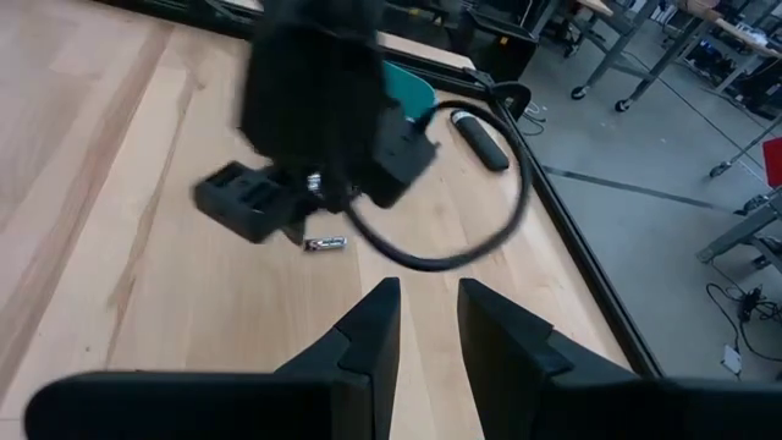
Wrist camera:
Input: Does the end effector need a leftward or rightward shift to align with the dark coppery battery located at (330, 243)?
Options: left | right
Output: left
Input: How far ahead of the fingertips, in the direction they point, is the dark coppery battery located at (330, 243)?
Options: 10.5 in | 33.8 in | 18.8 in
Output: 10.5 in
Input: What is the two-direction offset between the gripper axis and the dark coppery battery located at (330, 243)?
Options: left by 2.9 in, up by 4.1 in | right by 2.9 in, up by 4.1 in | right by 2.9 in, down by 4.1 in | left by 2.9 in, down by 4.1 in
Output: left by 2.9 in, down by 4.1 in
